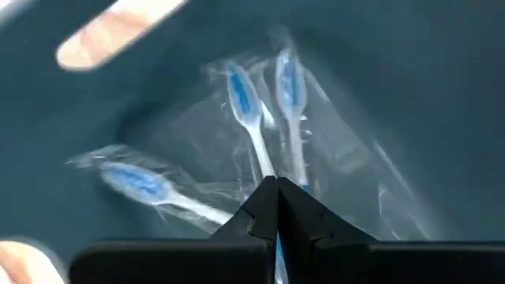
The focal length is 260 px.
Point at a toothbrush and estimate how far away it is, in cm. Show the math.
Position in the image: (289, 82)
Edges: (290, 49), (293, 163)
Apparent size = sqrt((293 - 290)^2 + (163 - 49)^2) = 114 px
Real size: about 5.9 cm
Distance = focal length * real size / apparent size = 260 * 5.9 / 114 = 13.5 cm
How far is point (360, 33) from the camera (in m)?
0.131
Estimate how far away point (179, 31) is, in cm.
13.6
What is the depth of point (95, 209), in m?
0.135
